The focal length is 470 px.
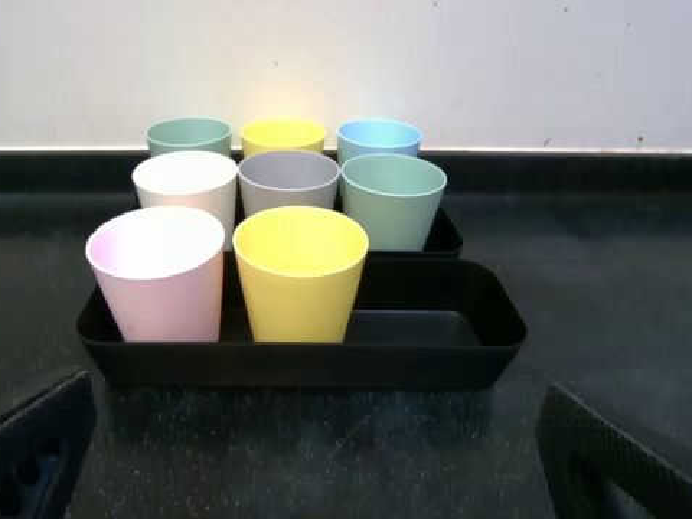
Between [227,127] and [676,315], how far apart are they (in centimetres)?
38.4

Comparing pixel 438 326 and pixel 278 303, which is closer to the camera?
pixel 278 303

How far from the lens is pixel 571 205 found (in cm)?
52.6

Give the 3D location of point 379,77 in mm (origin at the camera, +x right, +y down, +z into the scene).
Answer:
(31, -175, 454)

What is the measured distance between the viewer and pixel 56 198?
0.455 metres

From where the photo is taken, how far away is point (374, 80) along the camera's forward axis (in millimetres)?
455

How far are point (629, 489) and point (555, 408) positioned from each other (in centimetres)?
2.2

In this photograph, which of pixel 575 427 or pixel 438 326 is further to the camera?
pixel 438 326

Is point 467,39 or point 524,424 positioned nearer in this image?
point 524,424

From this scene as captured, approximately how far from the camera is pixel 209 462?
232mm

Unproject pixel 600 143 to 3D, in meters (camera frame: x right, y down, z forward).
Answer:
(0.267, -0.123, 0.527)

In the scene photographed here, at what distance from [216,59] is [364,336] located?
11.41 inches

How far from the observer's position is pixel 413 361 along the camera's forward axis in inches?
10.35

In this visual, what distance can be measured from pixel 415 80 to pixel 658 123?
266 mm

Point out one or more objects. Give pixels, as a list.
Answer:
- pink cup (159, 271)
- yellow cup (300, 270)

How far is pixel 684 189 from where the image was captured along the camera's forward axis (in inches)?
21.83

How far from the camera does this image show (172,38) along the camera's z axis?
407 mm

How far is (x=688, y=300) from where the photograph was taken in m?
0.394
